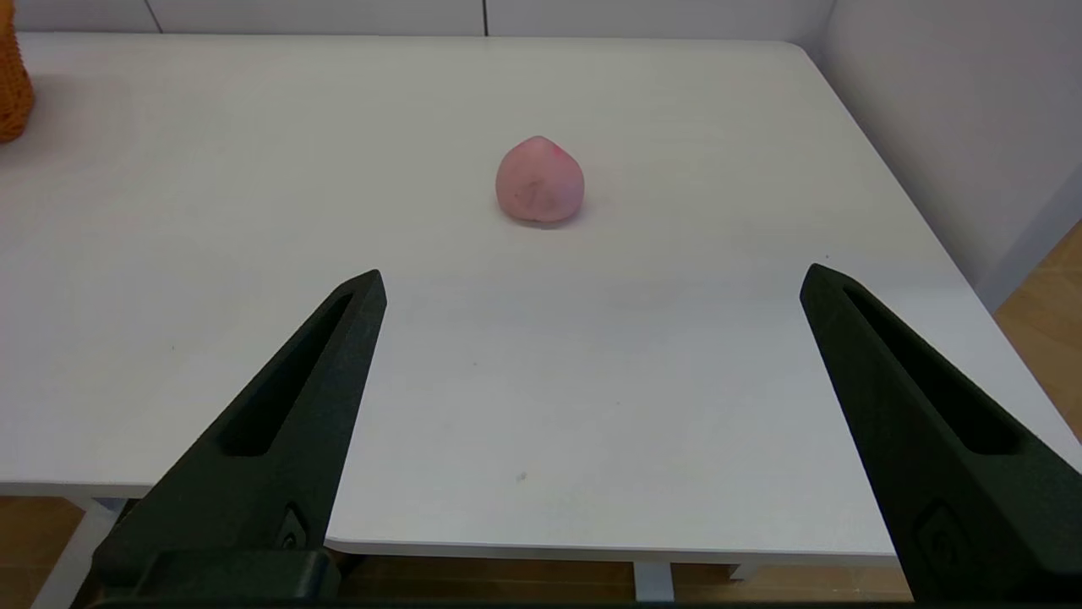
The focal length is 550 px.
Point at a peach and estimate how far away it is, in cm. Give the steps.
Location: (539, 179)
Edges: (495, 181), (584, 181)
Span in pixels = 584 − 495 = 89 px
True span ≈ 6.3 cm
Distance = focal length × true span ÷ span in pixels = 550 × 6.3 ÷ 89 = 38.9 cm
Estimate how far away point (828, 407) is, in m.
0.281
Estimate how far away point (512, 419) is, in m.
0.280
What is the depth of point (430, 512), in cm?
24.6
